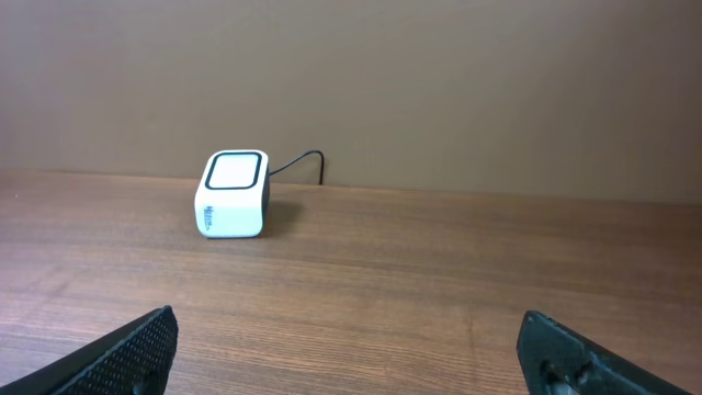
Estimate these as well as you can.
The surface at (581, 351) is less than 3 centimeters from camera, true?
no
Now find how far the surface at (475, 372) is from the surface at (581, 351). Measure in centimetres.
26.0 centimeters
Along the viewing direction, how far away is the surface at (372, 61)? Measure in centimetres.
54.7 centimeters
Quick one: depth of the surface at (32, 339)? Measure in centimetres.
32.7 centimeters
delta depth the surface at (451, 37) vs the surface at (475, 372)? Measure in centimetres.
22.2 centimeters
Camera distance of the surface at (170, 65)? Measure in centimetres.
59.3 centimeters
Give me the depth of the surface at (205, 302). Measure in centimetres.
37.2 centimeters
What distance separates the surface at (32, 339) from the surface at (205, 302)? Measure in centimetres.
15.2 centimeters
